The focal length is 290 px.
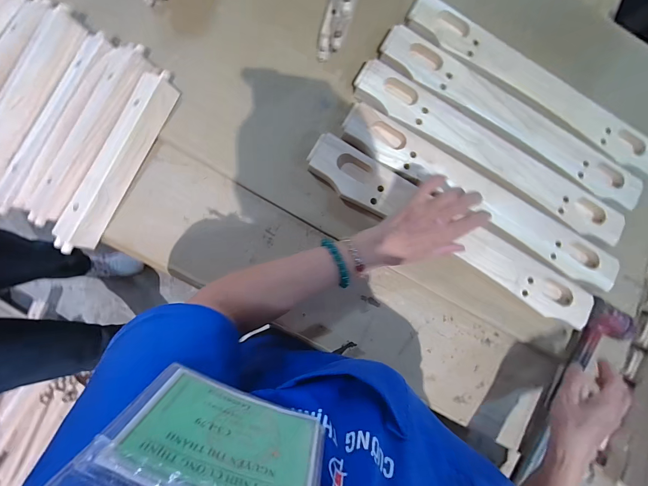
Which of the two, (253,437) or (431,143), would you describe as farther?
(431,143)

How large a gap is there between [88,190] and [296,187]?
0.274 m

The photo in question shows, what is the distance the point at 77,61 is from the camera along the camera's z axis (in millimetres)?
388

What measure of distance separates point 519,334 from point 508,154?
0.282 m

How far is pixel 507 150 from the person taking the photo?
1.498 feet

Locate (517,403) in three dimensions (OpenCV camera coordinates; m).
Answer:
(0.301, 0.249, 0.456)

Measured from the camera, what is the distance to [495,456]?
21.56 inches

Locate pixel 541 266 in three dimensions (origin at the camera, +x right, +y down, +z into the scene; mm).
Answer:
(324, 34, 432)

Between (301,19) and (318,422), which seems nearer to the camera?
(318,422)

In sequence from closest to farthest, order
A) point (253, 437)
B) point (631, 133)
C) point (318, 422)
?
1. point (253, 437)
2. point (318, 422)
3. point (631, 133)

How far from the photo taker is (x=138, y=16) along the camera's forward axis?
422 millimetres

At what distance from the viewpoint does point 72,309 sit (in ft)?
3.530

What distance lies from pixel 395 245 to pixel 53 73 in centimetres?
50.2

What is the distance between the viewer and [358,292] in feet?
1.429

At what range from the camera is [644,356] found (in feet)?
1.817

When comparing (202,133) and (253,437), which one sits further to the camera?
(202,133)

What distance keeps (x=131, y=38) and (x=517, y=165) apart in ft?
1.986

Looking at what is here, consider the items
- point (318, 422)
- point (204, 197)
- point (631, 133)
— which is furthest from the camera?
point (631, 133)

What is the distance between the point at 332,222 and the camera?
430 mm

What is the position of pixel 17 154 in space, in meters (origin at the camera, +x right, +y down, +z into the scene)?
(-0.400, -0.116, 0.381)

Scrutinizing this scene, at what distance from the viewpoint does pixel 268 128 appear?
0.434 meters

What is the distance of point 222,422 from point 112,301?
121.8 centimetres

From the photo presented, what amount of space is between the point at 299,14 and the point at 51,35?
34.4cm
